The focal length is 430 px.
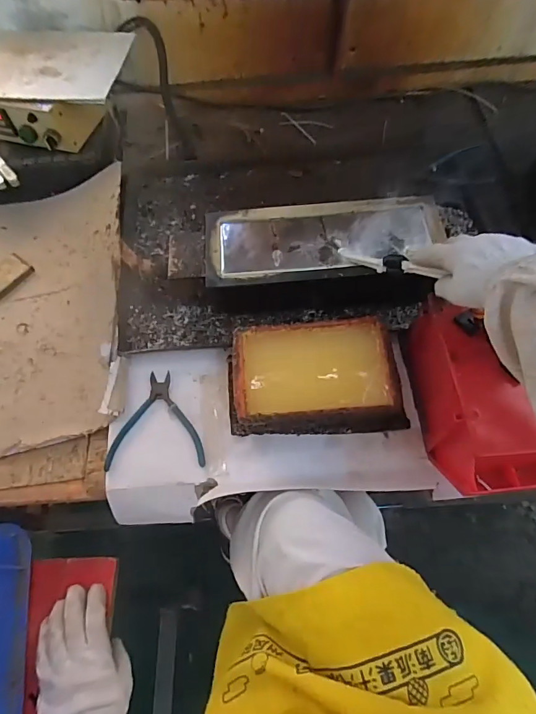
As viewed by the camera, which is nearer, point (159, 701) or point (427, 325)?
point (427, 325)

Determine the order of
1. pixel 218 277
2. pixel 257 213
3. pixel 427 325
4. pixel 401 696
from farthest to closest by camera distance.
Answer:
pixel 257 213, pixel 218 277, pixel 427 325, pixel 401 696

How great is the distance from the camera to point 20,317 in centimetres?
70.8

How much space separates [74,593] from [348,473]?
1.252 ft

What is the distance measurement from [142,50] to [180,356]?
2.294 ft

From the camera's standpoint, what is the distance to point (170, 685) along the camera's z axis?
901 millimetres

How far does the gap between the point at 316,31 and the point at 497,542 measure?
1.389 metres

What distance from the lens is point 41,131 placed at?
761mm

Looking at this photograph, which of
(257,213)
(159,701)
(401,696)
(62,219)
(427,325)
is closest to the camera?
(401,696)

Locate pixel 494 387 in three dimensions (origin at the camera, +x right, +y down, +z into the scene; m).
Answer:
(0.241, 0.032, 0.458)

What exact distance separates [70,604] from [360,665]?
0.360m

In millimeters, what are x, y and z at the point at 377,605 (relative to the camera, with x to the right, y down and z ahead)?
(107, 244, 422)

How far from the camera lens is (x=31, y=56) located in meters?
0.790

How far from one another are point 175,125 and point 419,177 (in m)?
0.513

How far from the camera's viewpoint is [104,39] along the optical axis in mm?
788

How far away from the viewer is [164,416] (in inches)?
23.13

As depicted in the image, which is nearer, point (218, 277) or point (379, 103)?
point (218, 277)

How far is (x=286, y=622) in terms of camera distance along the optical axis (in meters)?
0.454

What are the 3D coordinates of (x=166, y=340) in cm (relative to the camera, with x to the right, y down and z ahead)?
(-15.3, -2.5, 64.4)

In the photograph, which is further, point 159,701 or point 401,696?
point 159,701

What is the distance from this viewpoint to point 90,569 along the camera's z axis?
56.5 cm

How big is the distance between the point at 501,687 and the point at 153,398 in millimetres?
493

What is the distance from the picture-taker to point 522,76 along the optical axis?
961mm
